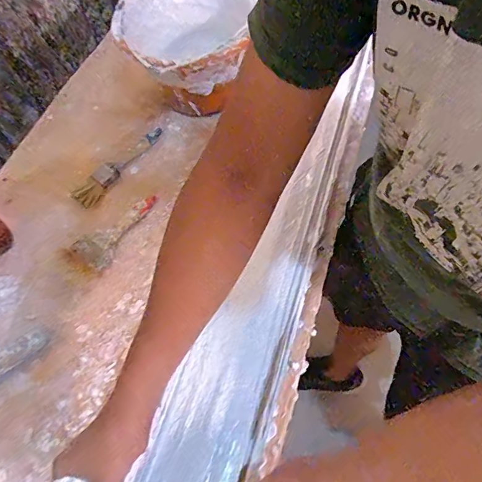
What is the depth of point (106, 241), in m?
0.660
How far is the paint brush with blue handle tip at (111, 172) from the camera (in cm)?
74.9
